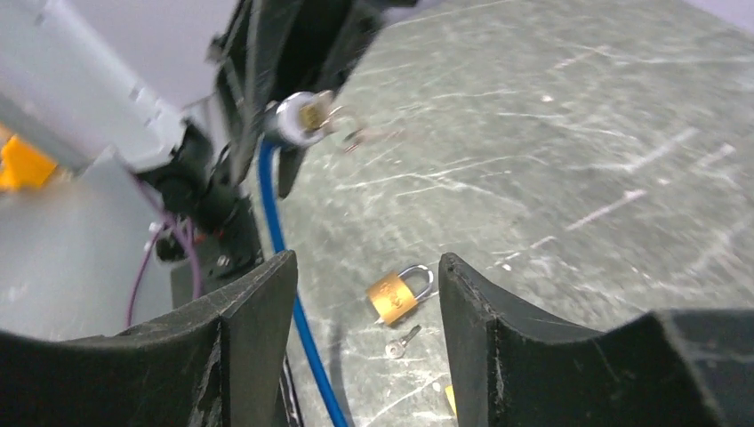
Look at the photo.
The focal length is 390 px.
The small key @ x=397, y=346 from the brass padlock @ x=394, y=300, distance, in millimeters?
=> 46 mm
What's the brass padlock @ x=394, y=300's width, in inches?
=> 1.8 in
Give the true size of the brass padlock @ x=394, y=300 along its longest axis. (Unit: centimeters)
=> 7.4 cm
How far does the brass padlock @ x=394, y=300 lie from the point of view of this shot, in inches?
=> 16.0 in
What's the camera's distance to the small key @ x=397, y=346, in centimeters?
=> 39.4 cm
